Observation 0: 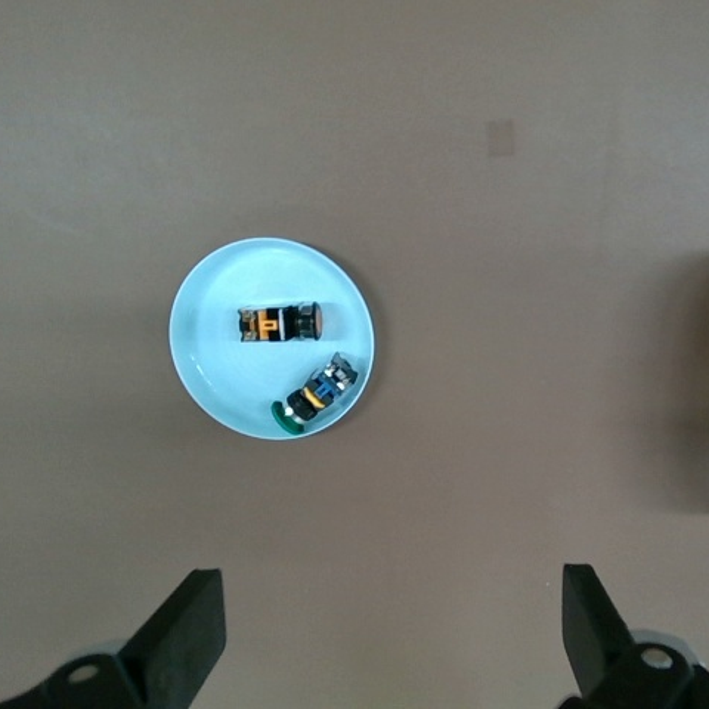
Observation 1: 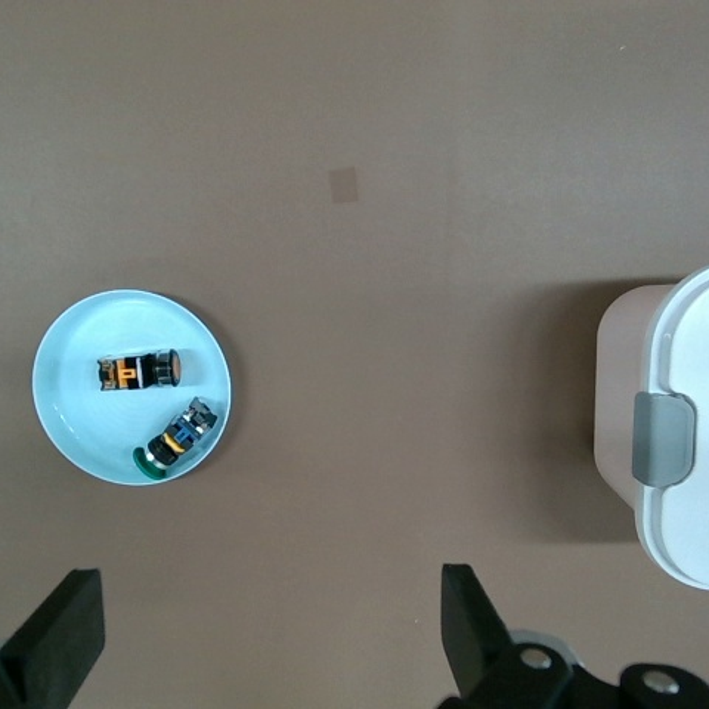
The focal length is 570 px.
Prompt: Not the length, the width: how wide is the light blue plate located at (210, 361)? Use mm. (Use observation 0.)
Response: 188

